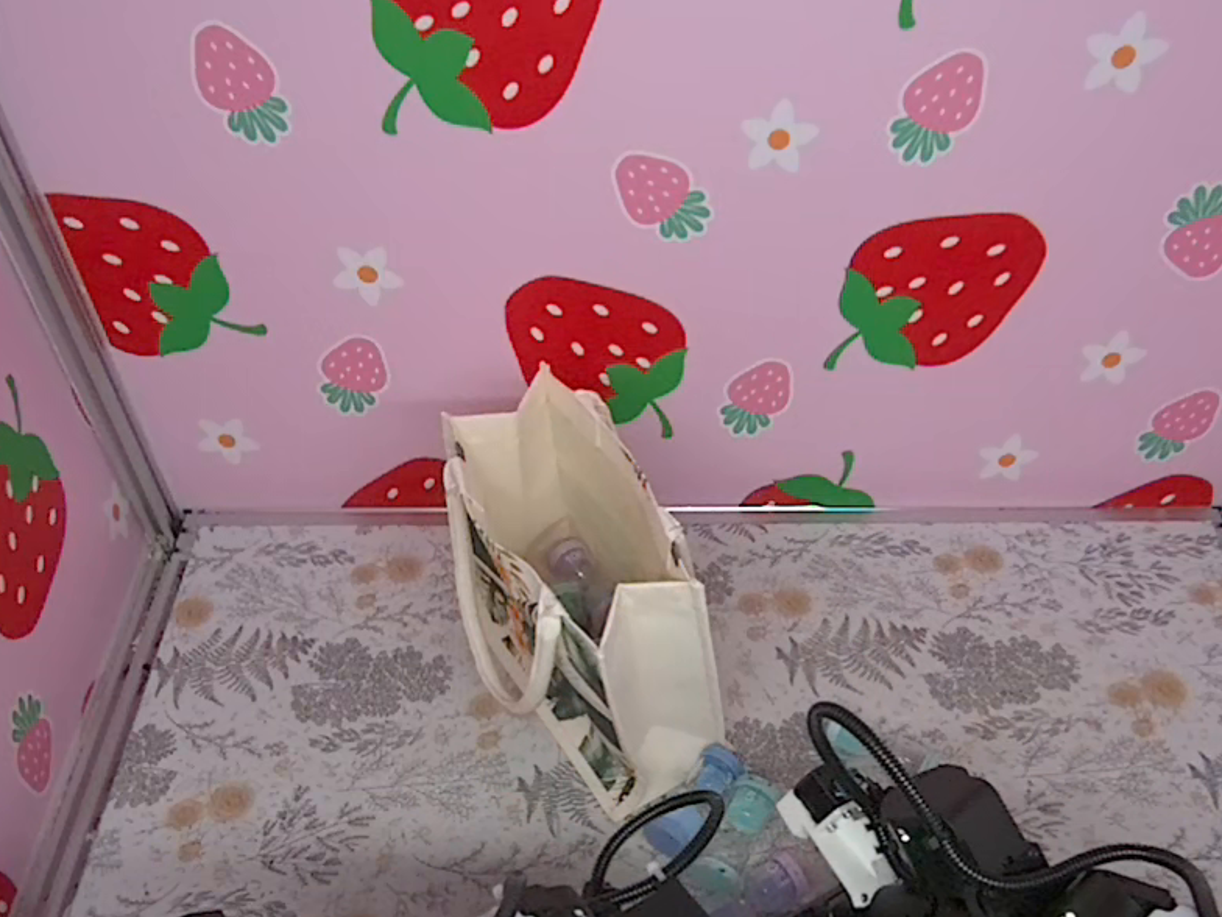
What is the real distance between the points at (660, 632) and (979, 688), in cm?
38.5
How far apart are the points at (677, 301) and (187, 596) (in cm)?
58.2
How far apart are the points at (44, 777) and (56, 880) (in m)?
0.10
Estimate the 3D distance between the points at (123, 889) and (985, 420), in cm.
93.6
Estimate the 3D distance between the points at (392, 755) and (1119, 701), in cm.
69.1
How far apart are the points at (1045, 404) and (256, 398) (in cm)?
80.5
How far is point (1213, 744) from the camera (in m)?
1.06
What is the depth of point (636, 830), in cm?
82.6
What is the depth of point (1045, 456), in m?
1.23
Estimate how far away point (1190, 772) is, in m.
1.04
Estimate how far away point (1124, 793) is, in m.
1.02
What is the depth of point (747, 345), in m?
1.12
